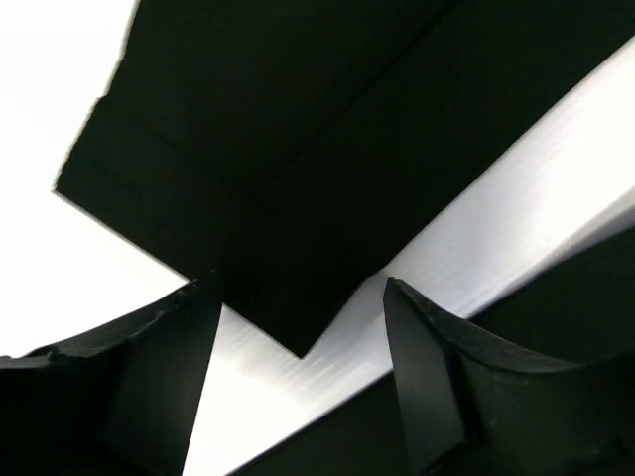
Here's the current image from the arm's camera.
how far ahead of the gripper tips is the shirt near (299, 160) along its axis
Answer: Approximately 31 mm.
How far sideways must you move the gripper to be aligned with the shirt near (299, 160)?
Answer: Left: 1 mm.
